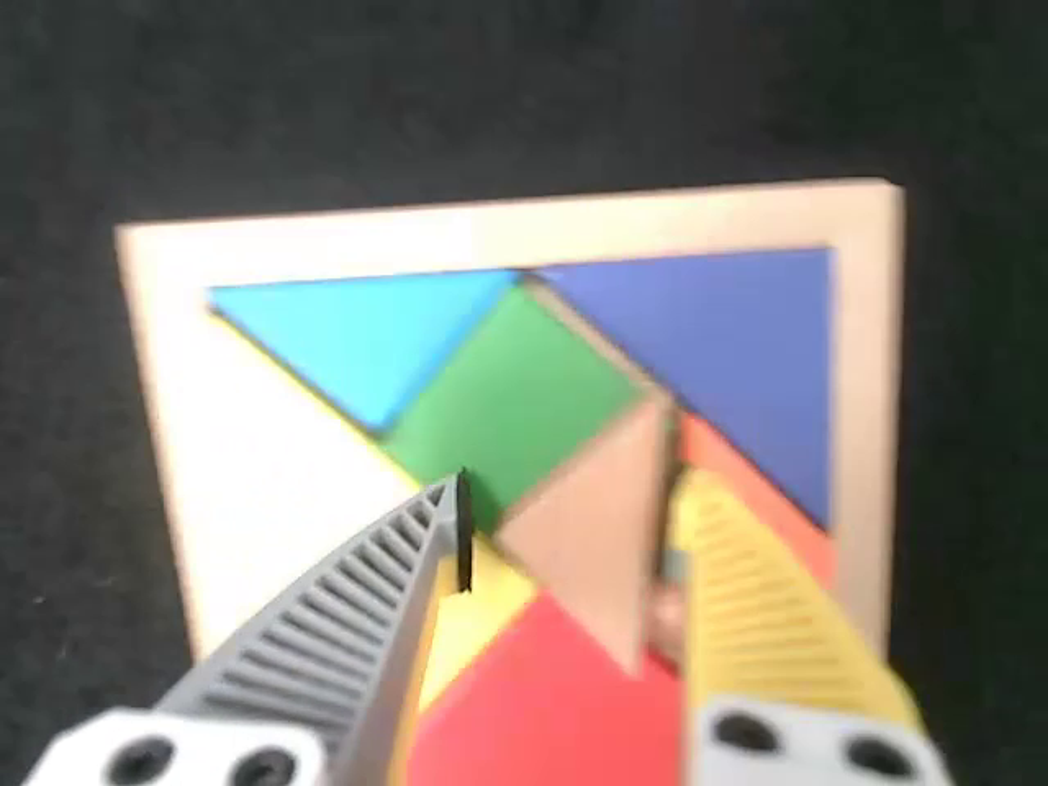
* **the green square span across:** 30 millimetres
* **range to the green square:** 125 millimetres
